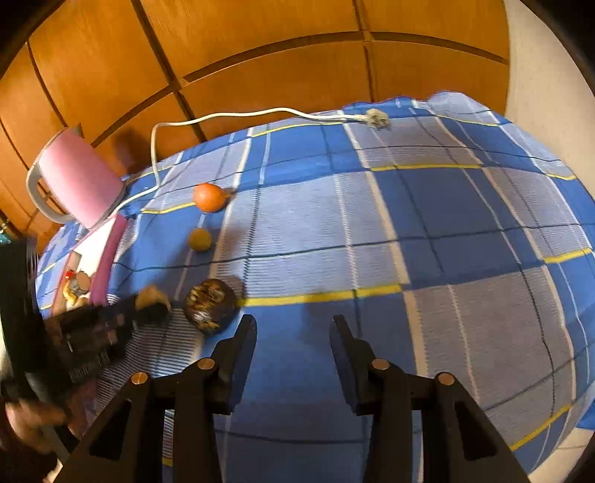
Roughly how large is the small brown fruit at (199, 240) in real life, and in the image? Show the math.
True span ≈ 2.7 cm
Edges: (198, 252), (202, 227)
Apparent span = √((202 − 198)² + (252 − 227)²) = 25 px
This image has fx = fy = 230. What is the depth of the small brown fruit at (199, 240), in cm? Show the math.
Distance from the camera = focal length × true span / apparent span = 230 × 2.7 / 25 = 24.8 cm
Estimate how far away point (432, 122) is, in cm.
28.5
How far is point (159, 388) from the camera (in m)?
0.062
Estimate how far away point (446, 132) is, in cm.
26.6
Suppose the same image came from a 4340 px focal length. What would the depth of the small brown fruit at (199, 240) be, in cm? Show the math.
Distance from the camera = focal length × true span / apparent span = 4340 × 2.7 / 25 = 468.7 cm
